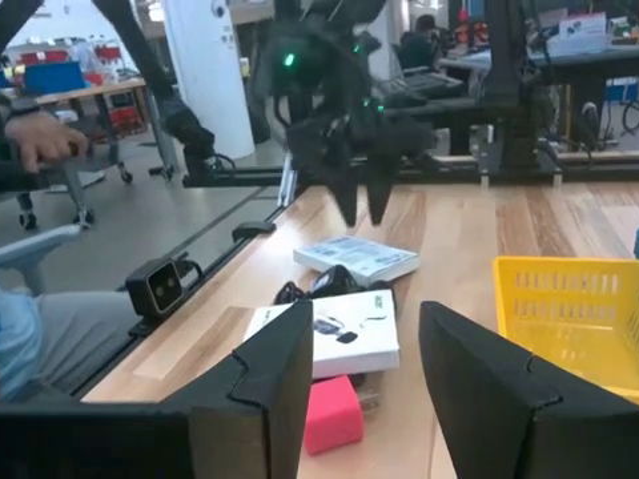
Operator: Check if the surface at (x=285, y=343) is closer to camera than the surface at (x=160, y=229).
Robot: Yes
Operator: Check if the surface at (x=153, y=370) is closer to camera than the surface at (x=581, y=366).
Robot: No
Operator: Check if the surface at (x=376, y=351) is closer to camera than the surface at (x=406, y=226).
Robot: Yes
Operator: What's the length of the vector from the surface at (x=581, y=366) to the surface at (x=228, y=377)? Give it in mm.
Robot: 329mm
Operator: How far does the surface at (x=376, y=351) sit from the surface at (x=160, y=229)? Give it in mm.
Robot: 2905mm
